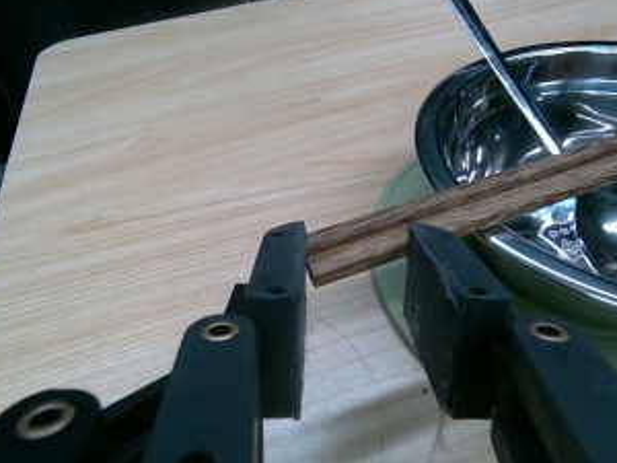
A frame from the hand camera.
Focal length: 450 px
viewer distance to the metal spoon at column 504, row 73: 6.8 inches
3D dist the surface at column 210, row 392 to the metal spoon at column 504, row 73: 6.6 inches
the steel bowl at column 451, row 91 z-depth: 6.5 inches
the surface at column 89, row 138 vs the surface at column 449, row 190 nearer camera: the surface at column 449, row 190
lens-to-surface at column 348, row 435 distance: 5.2 inches
camera-to-surface at column 70, row 225 distance: 8.2 inches
